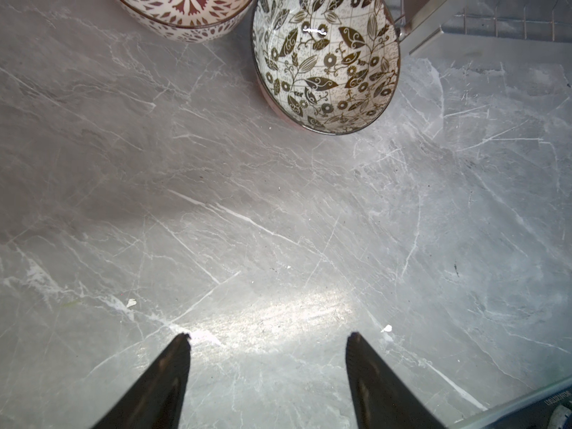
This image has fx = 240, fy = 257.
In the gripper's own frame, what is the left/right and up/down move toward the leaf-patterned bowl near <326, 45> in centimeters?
right 5.1 centimeters, up 11.4 centimeters
